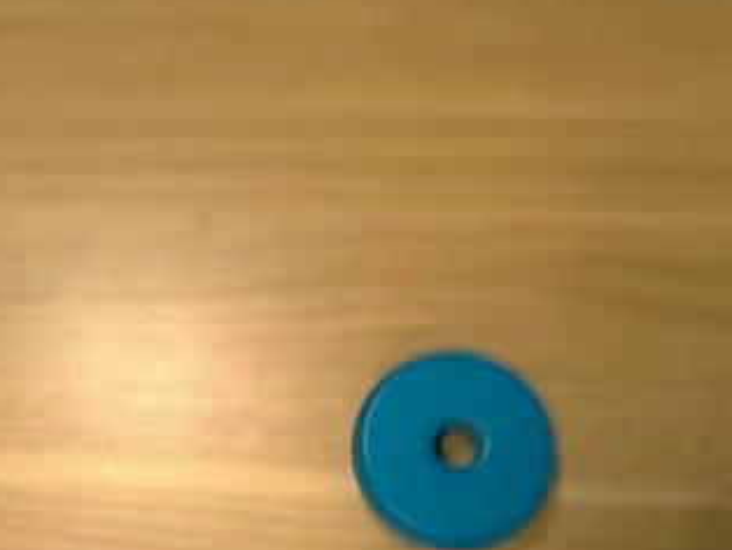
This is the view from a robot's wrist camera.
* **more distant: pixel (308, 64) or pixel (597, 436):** Pixel (308, 64)
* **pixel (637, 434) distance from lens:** 31.8 cm
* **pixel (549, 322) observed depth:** 33.6 cm
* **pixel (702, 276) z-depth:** 34.4 cm
